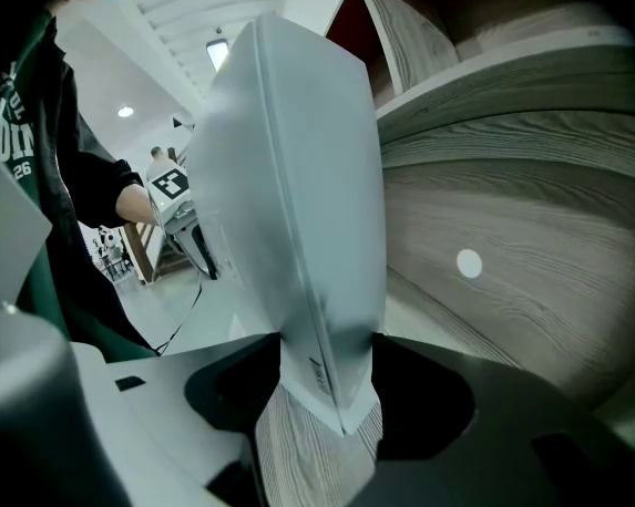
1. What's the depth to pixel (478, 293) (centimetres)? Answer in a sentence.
From the lens, pixel (478, 293) is about 20.9 cm away.
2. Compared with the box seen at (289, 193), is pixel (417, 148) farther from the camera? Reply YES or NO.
YES
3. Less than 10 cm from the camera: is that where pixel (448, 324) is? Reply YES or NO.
NO
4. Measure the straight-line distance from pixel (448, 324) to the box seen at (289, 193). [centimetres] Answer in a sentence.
A string stretched from pixel (448, 324) to the box seen at (289, 193) would measure 36.4 cm.
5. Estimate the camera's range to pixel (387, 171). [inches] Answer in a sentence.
Pixel (387, 171) sits 14.3 in from the camera.
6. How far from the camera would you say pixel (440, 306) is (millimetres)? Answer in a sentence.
The z-distance from the camera to pixel (440, 306) is 298 mm.
